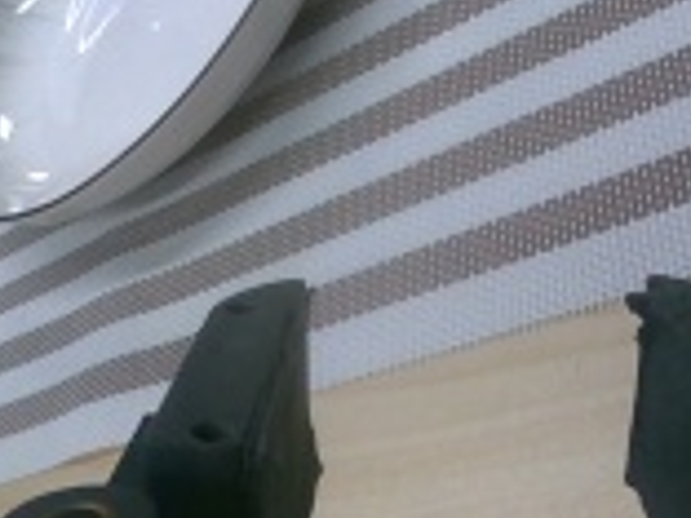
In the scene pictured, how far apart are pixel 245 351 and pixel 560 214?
116mm

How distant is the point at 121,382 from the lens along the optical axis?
26.6 centimetres

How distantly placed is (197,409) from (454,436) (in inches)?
4.51

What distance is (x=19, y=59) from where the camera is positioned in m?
0.352

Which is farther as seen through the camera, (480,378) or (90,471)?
(90,471)

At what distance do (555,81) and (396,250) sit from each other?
5.1 centimetres

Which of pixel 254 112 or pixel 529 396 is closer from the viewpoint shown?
pixel 529 396

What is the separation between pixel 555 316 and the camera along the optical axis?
0.184 m

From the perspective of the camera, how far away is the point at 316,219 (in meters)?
0.239

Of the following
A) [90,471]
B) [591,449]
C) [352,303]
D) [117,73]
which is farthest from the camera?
[117,73]

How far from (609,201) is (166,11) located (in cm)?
19.0

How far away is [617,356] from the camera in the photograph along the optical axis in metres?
0.173

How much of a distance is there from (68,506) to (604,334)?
4.87 inches

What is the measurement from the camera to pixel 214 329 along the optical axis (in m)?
0.098

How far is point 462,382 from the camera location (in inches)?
7.57

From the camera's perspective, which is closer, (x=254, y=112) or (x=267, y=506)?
(x=267, y=506)

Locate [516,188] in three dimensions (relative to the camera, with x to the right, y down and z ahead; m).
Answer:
(0.036, -0.015, 0.203)

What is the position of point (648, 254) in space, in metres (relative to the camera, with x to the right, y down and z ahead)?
(0.057, -0.001, 0.177)

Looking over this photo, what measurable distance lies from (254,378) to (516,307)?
113 millimetres

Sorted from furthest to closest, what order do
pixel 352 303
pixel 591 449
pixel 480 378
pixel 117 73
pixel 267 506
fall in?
pixel 117 73 → pixel 352 303 → pixel 480 378 → pixel 591 449 → pixel 267 506

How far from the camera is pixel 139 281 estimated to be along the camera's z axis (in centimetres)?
27.8

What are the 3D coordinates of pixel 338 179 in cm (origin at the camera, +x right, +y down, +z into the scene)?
(-0.1, -2.0, 23.9)

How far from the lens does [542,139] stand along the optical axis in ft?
0.666
